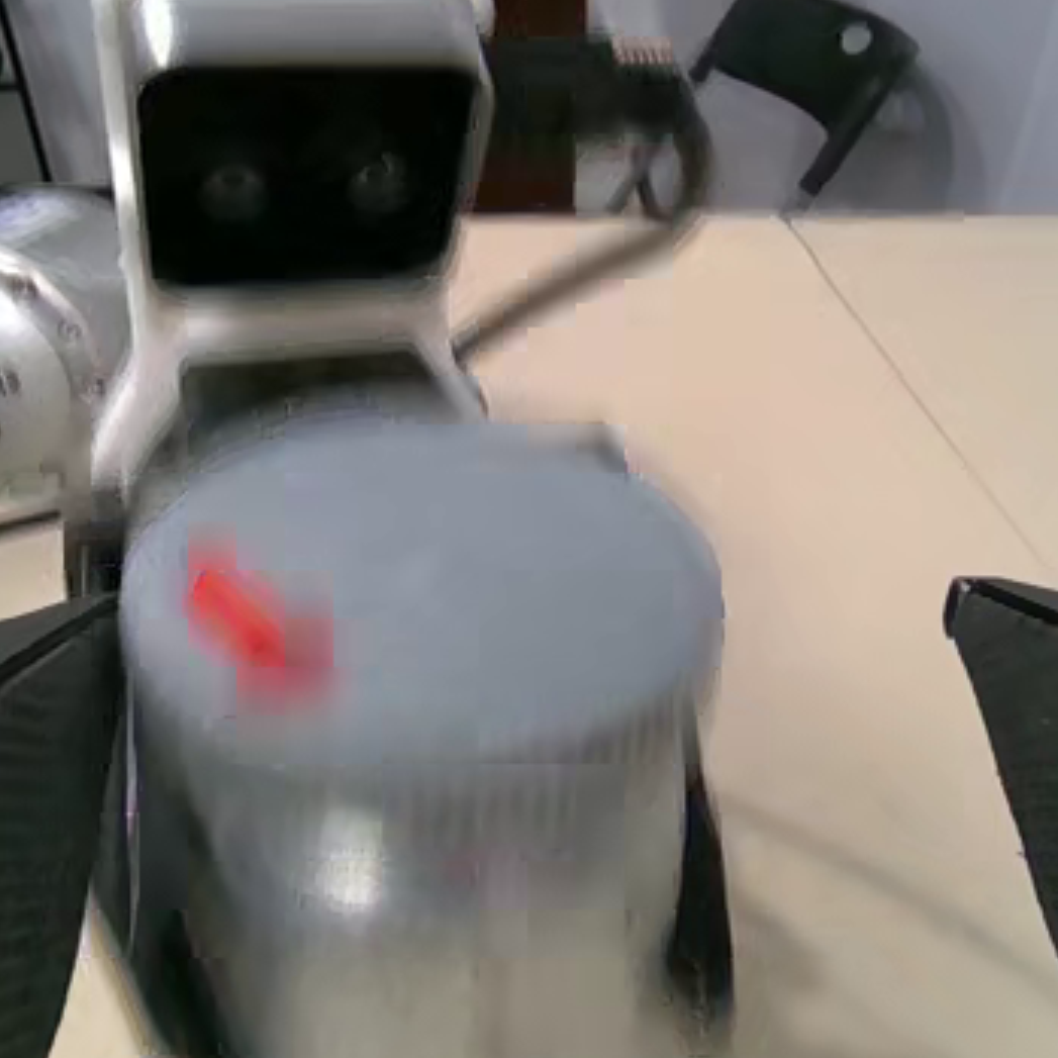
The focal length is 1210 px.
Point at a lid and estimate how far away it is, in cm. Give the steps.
Location: (362, 598)
Edge pixels: (121, 612), (717, 575)
Size in the image = sqrt((717 - 121)^2 + (612 - 575)^2) = 597 px
Actual size: about 4.7 cm
Distance from the camera = focal length * actual size / size in the image = 1210 * 4.7 / 597 = 9.5 cm
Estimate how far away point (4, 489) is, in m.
0.259
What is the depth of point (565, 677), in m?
0.083
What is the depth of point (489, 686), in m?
0.082
